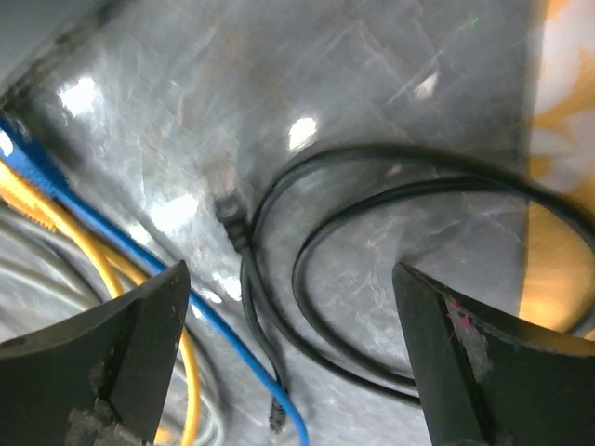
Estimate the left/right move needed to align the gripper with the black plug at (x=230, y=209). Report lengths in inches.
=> From here, 1.0 in to the left.
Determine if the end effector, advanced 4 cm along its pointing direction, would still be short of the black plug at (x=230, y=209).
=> no
